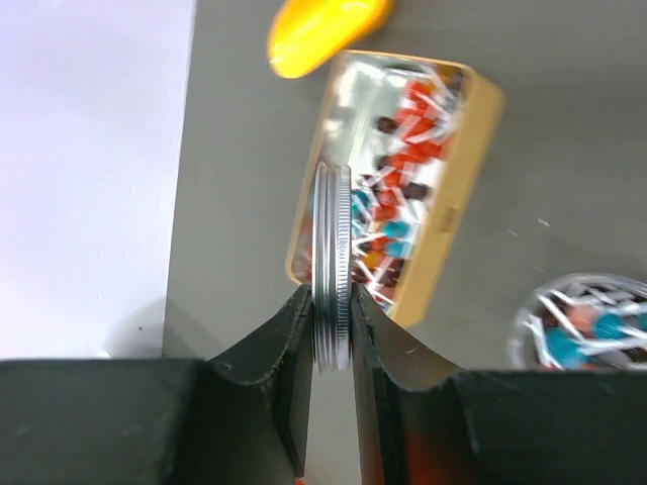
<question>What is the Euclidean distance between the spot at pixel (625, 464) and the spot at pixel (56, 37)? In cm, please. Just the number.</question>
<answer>60</answer>
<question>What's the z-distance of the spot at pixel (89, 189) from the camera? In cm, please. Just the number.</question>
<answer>52</answer>
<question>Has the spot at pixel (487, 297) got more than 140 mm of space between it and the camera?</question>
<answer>yes</answer>
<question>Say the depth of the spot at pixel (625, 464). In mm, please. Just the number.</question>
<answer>29</answer>
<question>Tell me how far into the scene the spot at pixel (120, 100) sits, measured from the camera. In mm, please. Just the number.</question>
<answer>515</answer>
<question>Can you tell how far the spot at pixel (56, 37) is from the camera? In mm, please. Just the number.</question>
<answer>451</answer>
